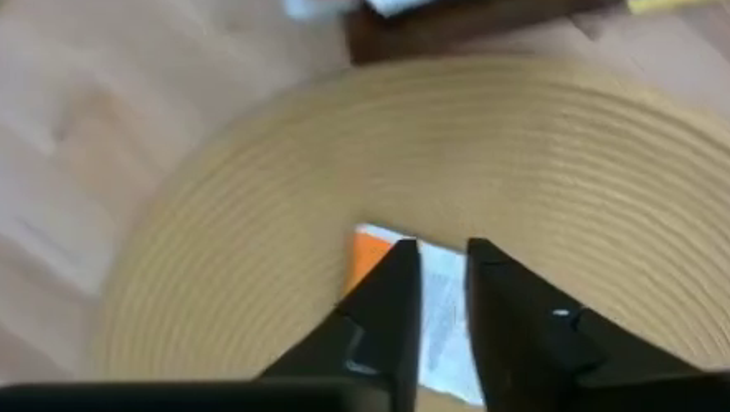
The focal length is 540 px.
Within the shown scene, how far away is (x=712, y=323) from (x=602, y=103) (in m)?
0.107

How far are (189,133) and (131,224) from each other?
0.169ft

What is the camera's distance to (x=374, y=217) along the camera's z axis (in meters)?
0.222

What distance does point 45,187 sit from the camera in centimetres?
24.1

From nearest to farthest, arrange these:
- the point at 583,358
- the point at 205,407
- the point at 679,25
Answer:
the point at 205,407
the point at 583,358
the point at 679,25

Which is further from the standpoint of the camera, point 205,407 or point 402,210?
point 402,210

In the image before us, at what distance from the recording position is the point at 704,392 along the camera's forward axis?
1.50 inches

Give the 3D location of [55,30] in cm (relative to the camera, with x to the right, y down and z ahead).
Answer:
(-12.1, -6.9, 21.5)

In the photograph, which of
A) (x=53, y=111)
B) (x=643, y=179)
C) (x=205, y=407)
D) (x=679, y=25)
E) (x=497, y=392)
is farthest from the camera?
(x=53, y=111)

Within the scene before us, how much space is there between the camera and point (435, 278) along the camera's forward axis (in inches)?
8.72

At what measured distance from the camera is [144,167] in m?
0.230

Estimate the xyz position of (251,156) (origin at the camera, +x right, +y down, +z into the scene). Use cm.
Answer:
(-4.5, -2.0, 22.1)

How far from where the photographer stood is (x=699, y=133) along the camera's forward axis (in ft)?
0.623

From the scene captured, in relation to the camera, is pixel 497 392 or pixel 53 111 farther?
pixel 53 111

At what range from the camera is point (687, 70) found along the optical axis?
183 mm

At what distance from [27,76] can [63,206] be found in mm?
56

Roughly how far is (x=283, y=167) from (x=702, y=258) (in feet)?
0.565

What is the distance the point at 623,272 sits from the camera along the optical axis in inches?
8.41

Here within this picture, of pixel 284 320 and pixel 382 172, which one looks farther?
pixel 284 320

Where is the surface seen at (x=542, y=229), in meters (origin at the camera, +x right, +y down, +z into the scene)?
(0.071, 0.009, 0.213)

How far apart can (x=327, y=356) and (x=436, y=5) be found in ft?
0.330

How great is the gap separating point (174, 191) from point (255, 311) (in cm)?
6.4

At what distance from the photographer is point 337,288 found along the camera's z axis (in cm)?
23.6
